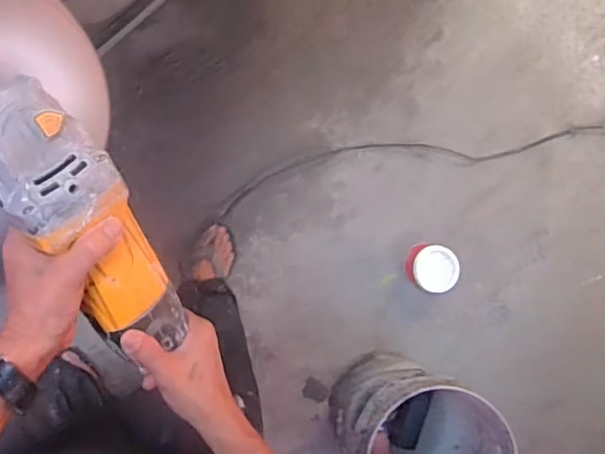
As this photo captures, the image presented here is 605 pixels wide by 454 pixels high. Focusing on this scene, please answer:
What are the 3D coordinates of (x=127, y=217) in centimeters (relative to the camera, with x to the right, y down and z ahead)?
(-15.0, -0.9, 47.8)

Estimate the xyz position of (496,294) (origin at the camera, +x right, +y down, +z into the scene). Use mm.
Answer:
(462, 152, 1513)

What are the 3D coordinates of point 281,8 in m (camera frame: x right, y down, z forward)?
(-0.052, -0.525, 1.332)

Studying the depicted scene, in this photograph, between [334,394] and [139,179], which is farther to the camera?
[334,394]

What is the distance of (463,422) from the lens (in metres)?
1.364

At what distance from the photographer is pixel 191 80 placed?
1.256 m

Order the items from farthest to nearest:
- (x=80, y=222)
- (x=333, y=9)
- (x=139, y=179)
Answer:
1. (x=333, y=9)
2. (x=139, y=179)
3. (x=80, y=222)

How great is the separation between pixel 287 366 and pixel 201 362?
880 millimetres

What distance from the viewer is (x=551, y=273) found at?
155.7 cm

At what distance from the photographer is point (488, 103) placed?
1.491 metres

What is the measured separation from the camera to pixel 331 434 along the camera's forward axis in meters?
1.435

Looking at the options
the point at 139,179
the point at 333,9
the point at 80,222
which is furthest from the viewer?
the point at 333,9

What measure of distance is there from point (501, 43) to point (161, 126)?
0.884 m

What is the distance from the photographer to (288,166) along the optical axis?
4.482 ft

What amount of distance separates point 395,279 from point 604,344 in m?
0.575

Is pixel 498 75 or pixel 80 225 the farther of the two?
pixel 498 75

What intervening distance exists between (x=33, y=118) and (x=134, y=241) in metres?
0.136

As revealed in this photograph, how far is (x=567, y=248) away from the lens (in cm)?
155.2

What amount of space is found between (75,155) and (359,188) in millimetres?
1029

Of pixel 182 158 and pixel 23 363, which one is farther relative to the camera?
pixel 182 158

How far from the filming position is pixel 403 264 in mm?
1429

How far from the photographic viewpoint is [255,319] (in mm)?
1388

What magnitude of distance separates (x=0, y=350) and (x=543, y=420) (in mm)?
1405
